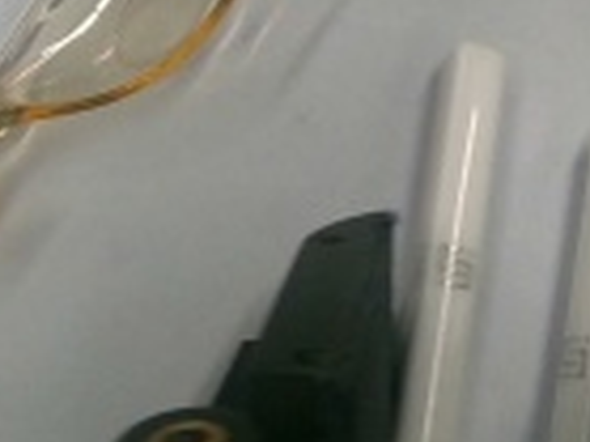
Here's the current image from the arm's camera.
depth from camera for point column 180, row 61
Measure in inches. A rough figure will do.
Its depth is about 5 in.
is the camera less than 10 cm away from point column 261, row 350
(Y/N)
Y
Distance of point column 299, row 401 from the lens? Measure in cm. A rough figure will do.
About 7 cm from the camera.
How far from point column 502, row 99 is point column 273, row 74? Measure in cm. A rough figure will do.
~3 cm
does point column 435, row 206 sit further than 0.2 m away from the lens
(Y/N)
N
